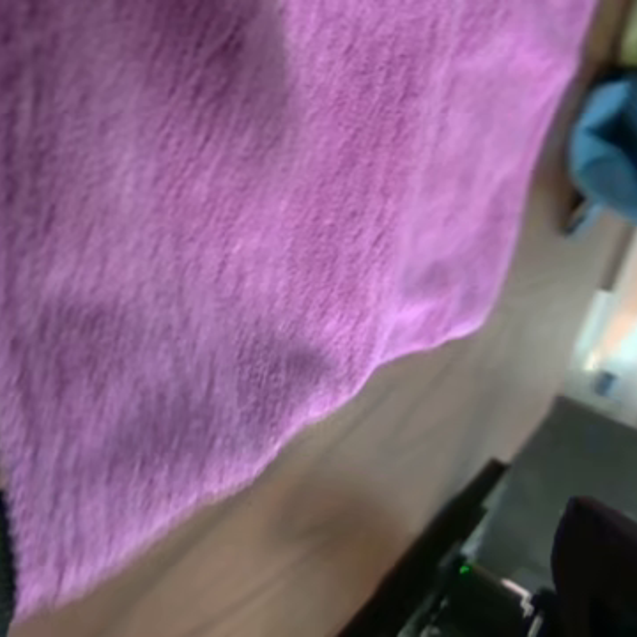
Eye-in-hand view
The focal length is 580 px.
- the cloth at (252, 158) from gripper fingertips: 8 centimetres
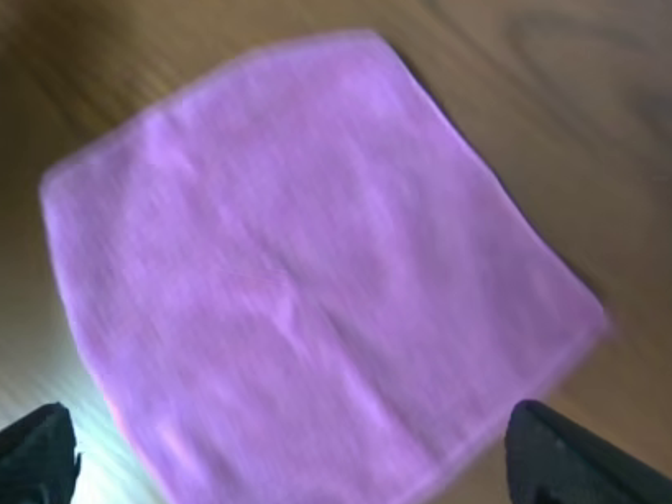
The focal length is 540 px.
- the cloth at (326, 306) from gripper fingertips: 26 centimetres
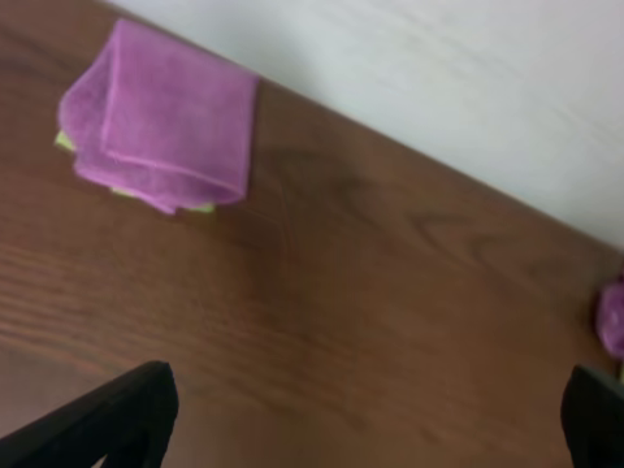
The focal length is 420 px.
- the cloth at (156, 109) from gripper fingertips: 36 centimetres
